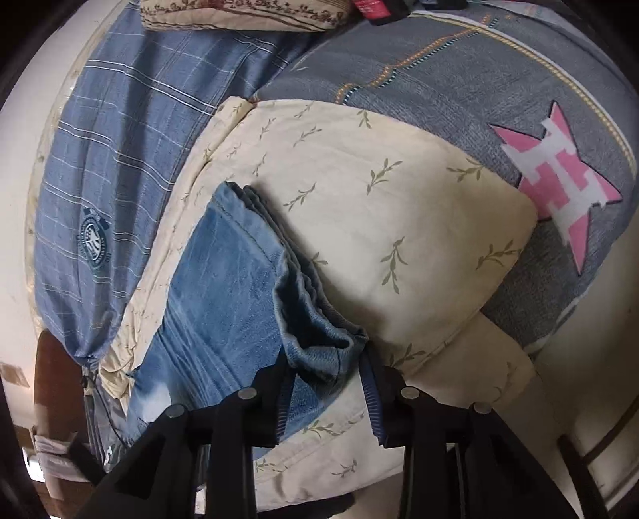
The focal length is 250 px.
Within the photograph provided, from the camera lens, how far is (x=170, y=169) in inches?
13.82

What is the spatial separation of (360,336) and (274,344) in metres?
0.051

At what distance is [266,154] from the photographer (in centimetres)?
18.8

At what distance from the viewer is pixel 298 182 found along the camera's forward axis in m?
0.154

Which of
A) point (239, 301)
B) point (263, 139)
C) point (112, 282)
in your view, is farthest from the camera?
point (112, 282)

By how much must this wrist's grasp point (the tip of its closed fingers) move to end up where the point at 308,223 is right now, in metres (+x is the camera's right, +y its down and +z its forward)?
(-0.010, -0.069, 0.012)

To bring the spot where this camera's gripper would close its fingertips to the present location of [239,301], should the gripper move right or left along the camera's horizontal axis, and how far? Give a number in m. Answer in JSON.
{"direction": "left", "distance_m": 0.056}

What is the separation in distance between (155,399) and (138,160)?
1.400ft

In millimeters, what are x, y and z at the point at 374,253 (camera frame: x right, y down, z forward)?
(25, -13, 118)

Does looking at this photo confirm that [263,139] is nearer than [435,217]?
No

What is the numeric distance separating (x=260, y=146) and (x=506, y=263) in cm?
21.5

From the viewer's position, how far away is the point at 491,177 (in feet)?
0.290

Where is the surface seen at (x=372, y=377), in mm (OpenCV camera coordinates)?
(19, 37, 87)

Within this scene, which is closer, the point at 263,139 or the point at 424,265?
the point at 424,265

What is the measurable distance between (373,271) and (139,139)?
0.499 meters

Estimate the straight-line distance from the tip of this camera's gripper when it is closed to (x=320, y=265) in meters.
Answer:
0.044

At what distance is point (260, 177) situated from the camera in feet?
0.604

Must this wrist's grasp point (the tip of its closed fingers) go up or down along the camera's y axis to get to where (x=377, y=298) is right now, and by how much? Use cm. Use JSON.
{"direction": "up", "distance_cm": 2.7}

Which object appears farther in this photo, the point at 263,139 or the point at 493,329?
the point at 263,139

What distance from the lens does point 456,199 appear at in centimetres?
9.8

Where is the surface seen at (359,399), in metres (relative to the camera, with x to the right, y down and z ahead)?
(0.019, 0.061, 0.114)

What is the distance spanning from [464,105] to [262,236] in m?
0.146

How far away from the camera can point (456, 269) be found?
9.5 centimetres

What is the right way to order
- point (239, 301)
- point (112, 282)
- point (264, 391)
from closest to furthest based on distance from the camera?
point (264, 391) → point (239, 301) → point (112, 282)

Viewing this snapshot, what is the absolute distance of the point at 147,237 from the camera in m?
0.413

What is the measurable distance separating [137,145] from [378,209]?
48.4 centimetres

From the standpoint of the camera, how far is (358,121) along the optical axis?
133 mm
